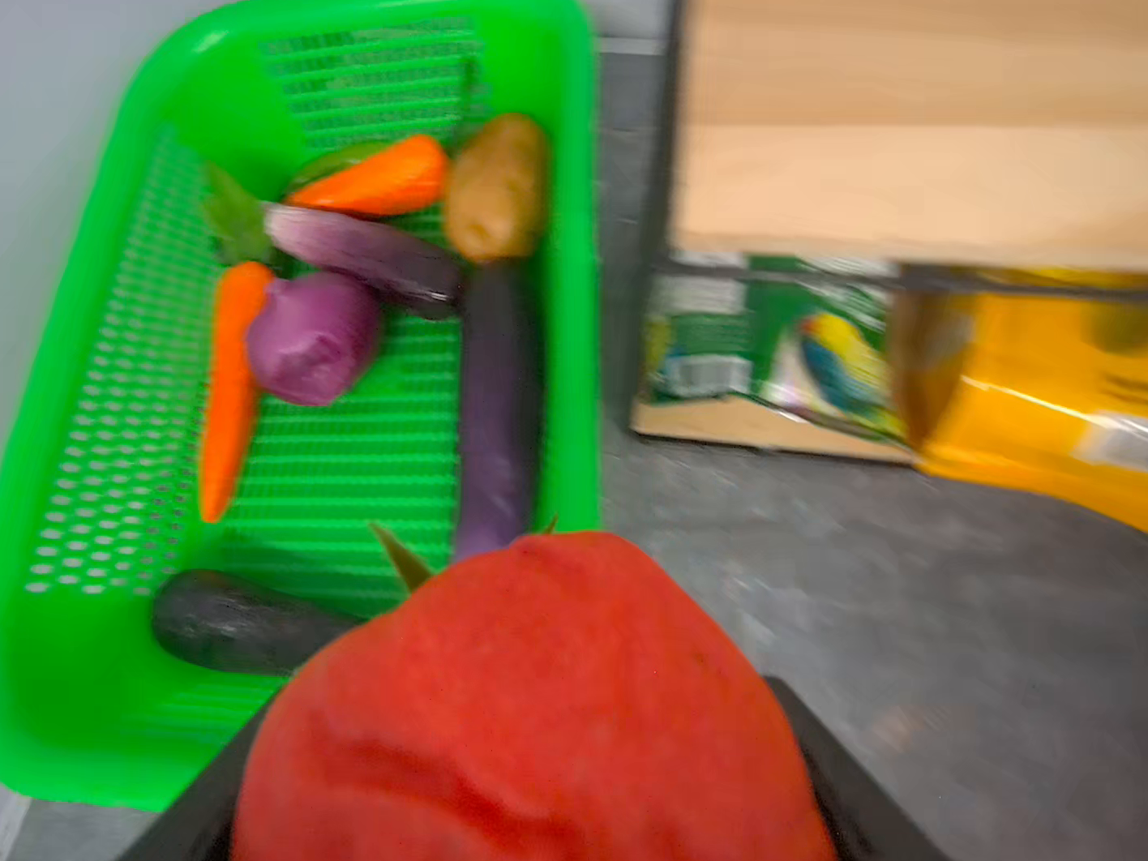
For the purple onion located at column 311, row 340, the width is 6cm.
The estimated depth of the dark aubergine located at column 225, row 623 from the camera is 27cm.
Given the purple onion located at column 311, row 340 and the green basket, the farther one from the lens is the green basket.
The Euclidean distance from the purple onion located at column 311, row 340 to the green basket located at column 284, row 76 measures 17cm.
